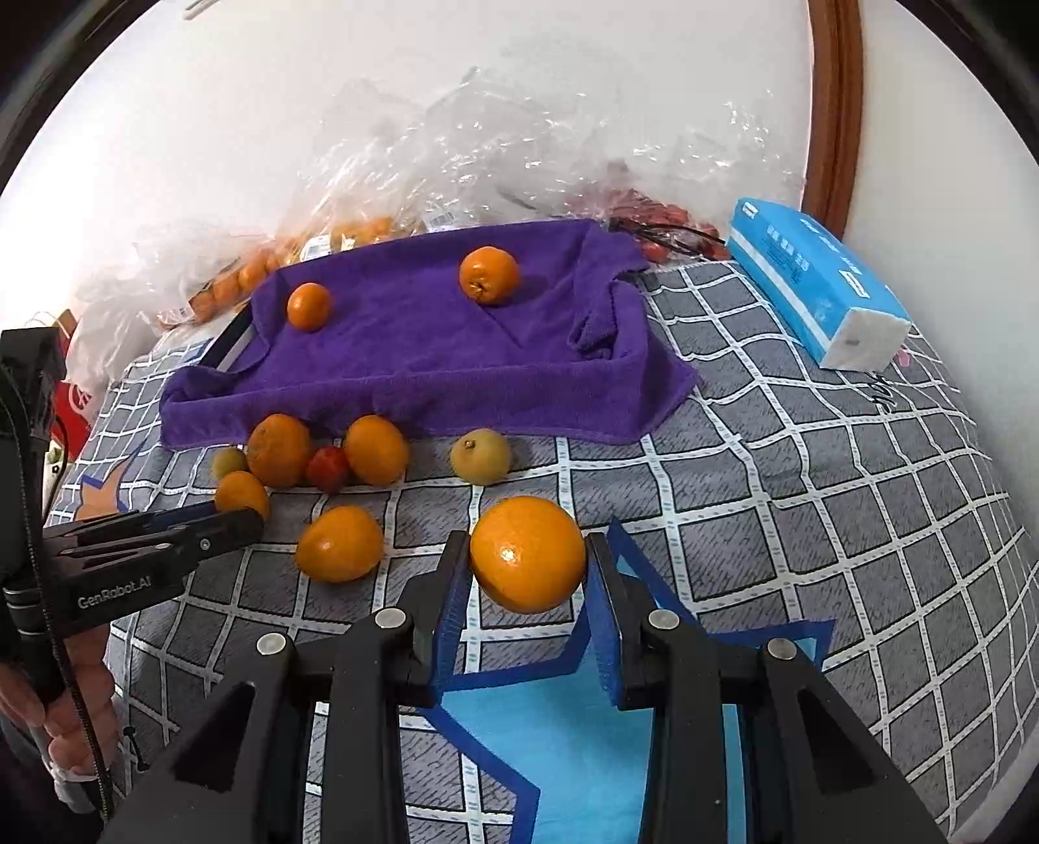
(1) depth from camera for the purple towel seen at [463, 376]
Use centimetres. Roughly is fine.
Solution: 19 centimetres
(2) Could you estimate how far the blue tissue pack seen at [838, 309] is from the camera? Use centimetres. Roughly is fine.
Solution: 18 centimetres
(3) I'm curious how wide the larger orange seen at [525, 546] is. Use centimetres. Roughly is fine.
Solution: 3 centimetres
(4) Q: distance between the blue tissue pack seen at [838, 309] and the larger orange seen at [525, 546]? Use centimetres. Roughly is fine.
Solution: 23 centimetres
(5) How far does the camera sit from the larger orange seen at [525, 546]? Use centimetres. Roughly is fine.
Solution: 10 centimetres
